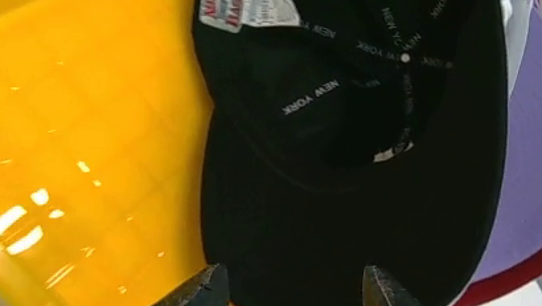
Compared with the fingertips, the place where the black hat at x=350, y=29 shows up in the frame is higher.
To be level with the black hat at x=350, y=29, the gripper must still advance 8 in.
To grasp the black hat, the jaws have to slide right.
